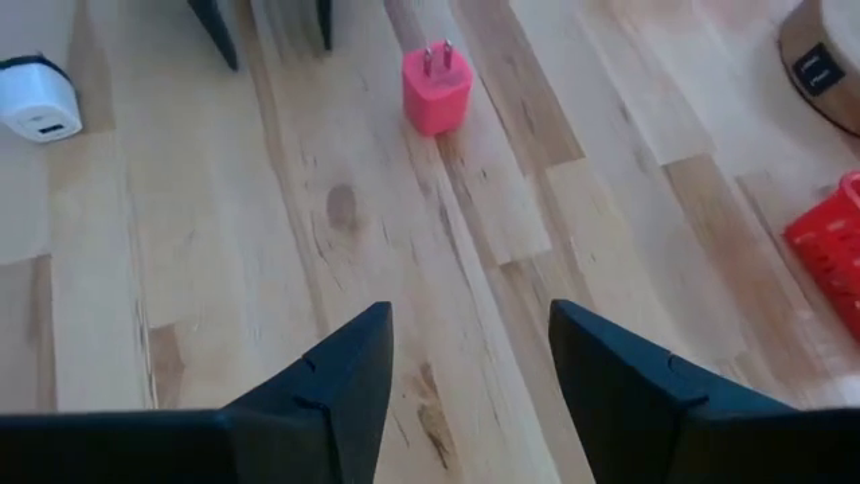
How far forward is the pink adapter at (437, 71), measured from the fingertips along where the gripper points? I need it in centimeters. The forward offset of the pink adapter at (437, 71) from the gripper's fingertips along the tool axis is 16.3 centimeters.
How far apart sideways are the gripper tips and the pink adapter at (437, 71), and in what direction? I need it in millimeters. The TCP must translate sideways to align with the pink adapter at (437, 71), by 12 millimeters to the left.
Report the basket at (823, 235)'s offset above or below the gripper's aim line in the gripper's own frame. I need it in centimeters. The up/down offset of the basket at (823, 235) from the tool axis, in the end effector's frame, is 2.5 centimeters down.
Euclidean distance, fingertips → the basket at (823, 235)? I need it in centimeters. The basket at (823, 235) lies roughly 24.0 centimeters from the fingertips.
